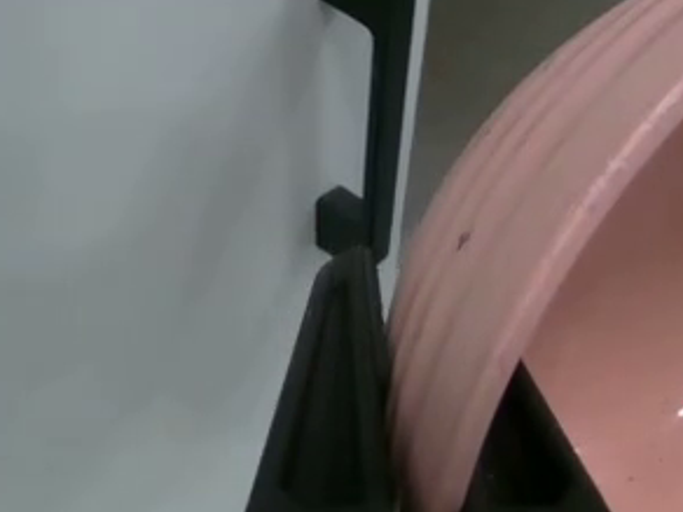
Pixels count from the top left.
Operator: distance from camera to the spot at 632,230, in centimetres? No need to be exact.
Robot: ~15 cm.
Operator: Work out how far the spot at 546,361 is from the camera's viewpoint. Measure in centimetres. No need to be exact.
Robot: ~15 cm.
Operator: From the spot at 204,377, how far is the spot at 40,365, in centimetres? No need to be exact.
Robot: ~6 cm.
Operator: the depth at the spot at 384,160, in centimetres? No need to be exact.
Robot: ~22 cm.
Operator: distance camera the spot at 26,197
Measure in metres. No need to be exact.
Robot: ~0.16 m.
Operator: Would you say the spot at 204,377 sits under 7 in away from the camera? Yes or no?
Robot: No.
